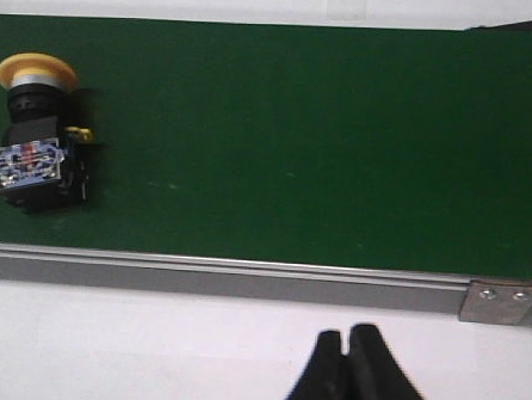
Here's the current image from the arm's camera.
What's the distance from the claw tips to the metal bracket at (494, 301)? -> about 19.9 cm
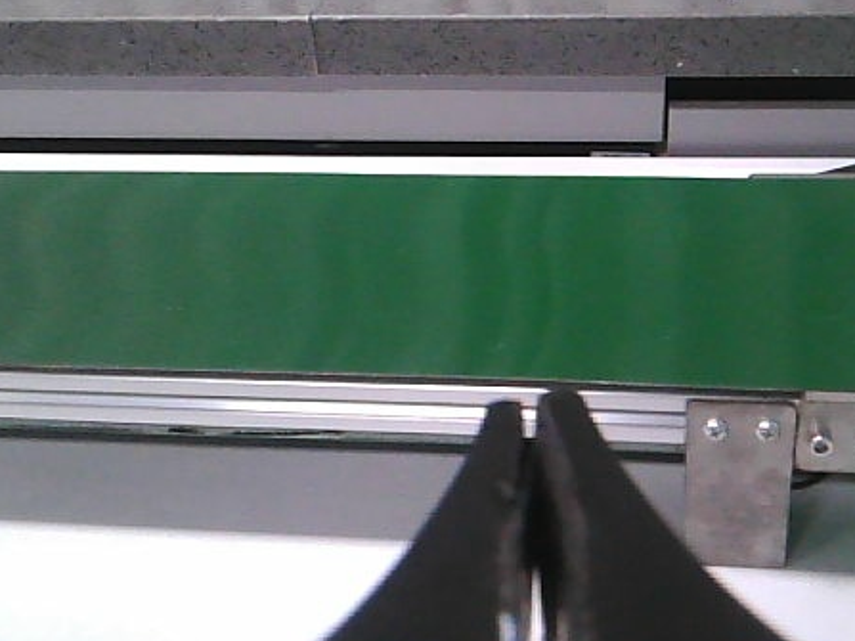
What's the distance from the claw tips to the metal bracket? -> about 19.3 cm
